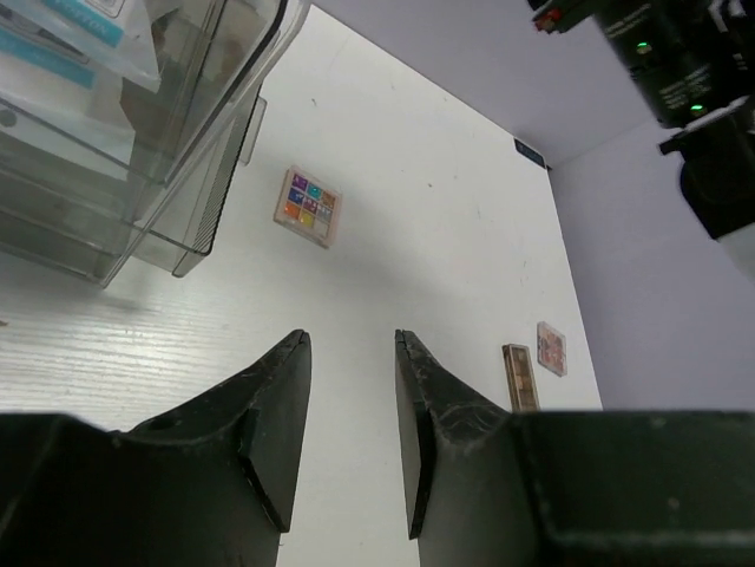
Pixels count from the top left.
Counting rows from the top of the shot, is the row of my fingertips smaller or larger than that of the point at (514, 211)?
The row number is larger for the fingertips.
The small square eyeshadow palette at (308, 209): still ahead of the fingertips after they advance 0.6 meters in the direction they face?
nope
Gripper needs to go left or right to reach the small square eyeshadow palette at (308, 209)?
To grasp the small square eyeshadow palette at (308, 209), the jaws have to slide left.
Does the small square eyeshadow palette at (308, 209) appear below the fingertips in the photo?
Nope.
